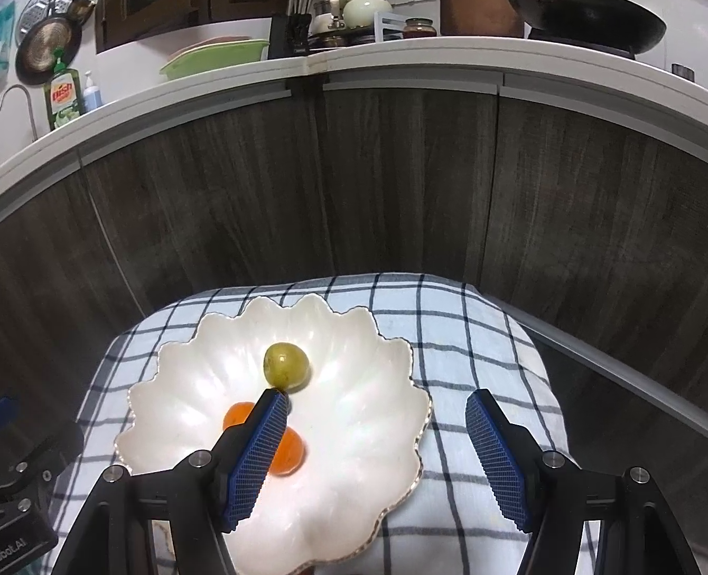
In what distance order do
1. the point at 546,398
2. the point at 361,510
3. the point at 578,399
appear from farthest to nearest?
the point at 578,399 → the point at 546,398 → the point at 361,510

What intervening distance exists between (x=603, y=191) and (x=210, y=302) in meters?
0.56

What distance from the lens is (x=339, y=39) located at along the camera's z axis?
87.4cm

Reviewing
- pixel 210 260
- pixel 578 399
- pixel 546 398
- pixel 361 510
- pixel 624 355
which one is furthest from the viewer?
pixel 210 260

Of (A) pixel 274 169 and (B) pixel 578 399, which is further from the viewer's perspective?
(A) pixel 274 169

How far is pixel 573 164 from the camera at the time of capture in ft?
0.97

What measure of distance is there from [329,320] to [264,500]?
0.19 meters

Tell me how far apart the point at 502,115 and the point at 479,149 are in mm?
61

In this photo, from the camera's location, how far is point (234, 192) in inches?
21.90

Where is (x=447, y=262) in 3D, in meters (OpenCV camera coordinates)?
(0.157, -0.043, 0.528)

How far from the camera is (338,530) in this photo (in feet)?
0.63

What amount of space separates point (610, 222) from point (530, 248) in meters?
0.12

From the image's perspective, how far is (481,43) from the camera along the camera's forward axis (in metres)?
0.28

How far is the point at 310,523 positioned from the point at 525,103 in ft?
1.60

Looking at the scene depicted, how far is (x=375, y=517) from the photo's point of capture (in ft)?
0.58

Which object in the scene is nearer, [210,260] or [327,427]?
[327,427]

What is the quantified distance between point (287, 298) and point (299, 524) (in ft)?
1.00

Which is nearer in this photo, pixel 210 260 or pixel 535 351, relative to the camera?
pixel 535 351

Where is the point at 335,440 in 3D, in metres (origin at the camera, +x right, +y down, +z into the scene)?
(-0.019, 0.141, 0.277)

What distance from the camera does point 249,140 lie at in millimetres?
531

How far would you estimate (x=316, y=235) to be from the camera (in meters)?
0.74

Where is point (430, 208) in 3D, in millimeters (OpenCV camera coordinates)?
(122, -127, 501)

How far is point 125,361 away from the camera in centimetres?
37.6
